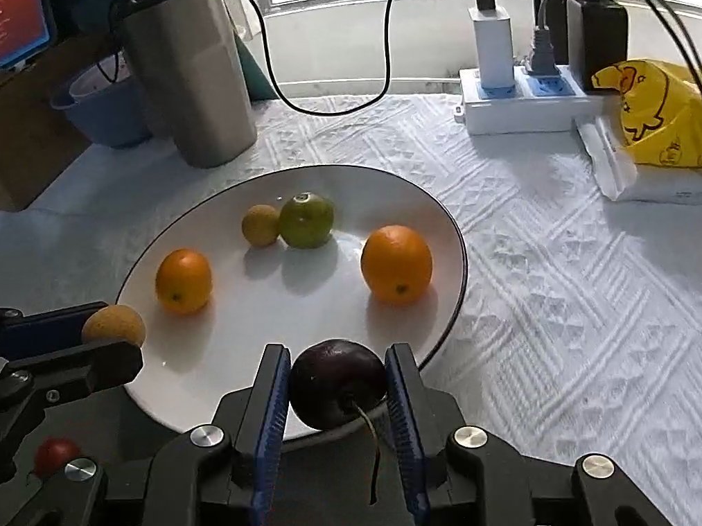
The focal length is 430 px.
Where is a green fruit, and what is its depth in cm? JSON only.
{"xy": [308, 214], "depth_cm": 22.7}
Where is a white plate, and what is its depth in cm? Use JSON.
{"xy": [297, 299], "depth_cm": 21.7}
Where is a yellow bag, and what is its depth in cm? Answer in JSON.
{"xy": [667, 120], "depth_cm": 18.1}
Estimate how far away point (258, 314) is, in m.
0.21
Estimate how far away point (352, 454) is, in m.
0.16
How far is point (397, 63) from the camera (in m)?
1.78
